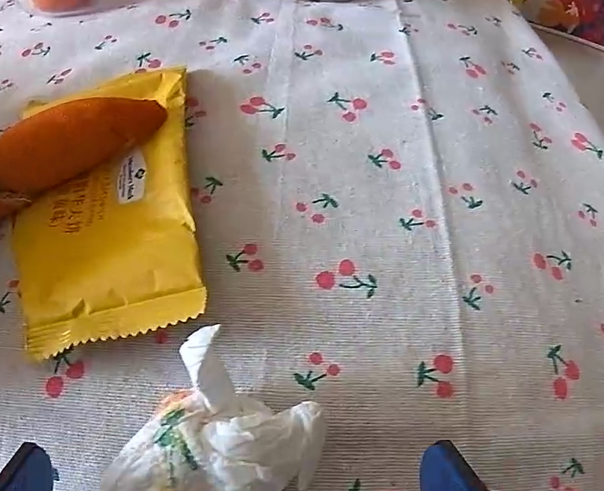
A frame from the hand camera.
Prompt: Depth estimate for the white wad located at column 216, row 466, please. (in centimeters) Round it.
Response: 10

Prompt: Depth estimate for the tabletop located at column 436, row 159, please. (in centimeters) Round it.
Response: 19

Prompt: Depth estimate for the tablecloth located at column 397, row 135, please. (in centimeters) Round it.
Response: 19

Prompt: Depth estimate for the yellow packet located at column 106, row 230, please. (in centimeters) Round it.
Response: 16

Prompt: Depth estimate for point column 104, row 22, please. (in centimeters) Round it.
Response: 24

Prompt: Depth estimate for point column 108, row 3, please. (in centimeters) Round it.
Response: 26

